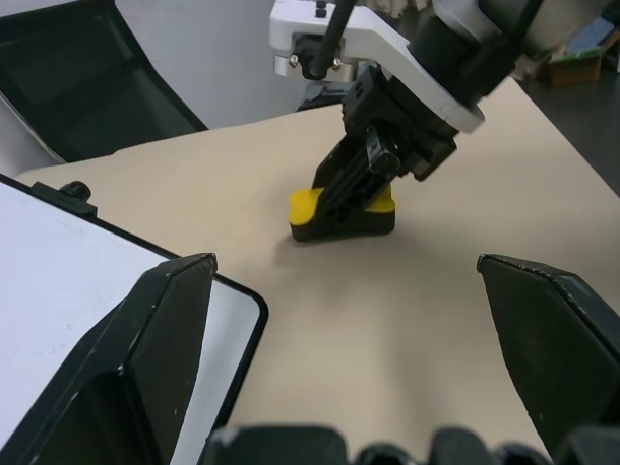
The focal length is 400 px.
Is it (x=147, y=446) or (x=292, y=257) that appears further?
(x=292, y=257)

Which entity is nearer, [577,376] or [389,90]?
[577,376]

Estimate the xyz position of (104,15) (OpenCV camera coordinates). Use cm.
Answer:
(-44.3, -46.8, 86.2)

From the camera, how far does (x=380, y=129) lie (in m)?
0.214

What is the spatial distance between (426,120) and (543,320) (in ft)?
0.513

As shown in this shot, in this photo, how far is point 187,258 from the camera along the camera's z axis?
95mm

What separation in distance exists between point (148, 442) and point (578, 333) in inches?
2.84

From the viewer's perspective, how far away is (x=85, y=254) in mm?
193

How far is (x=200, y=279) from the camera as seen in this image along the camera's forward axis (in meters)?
0.091

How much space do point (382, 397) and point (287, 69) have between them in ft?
0.536

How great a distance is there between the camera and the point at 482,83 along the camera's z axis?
19.3 centimetres

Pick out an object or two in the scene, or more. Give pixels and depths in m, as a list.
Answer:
- eraser [305, 205]: 0.280 m

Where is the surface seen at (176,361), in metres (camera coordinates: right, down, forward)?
(-0.024, 0.024, 0.073)

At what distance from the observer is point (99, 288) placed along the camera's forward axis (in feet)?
0.603

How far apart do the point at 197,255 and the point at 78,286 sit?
113 mm

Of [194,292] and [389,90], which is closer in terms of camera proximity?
[194,292]

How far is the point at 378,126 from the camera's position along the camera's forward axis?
215mm

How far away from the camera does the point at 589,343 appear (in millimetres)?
63
